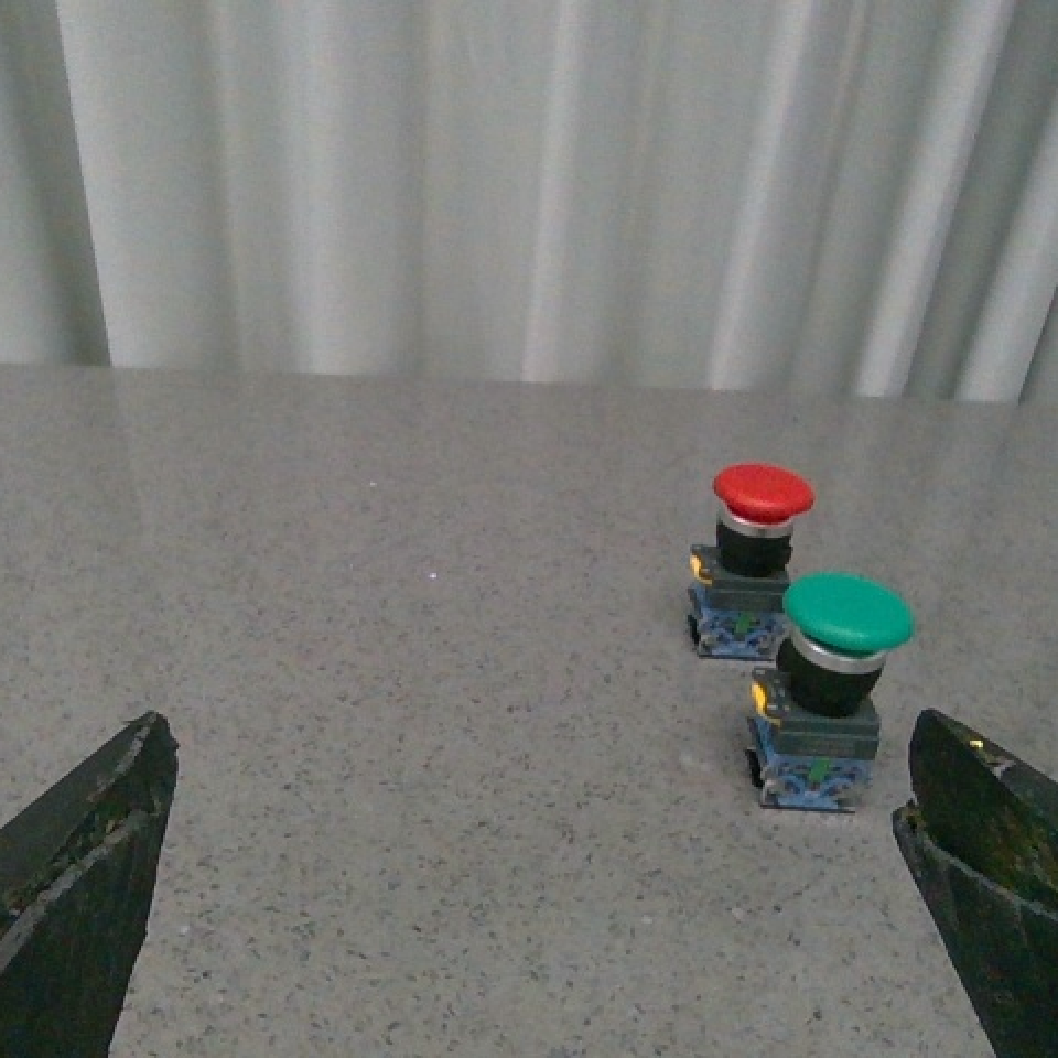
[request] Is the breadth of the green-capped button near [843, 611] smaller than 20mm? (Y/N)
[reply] N.
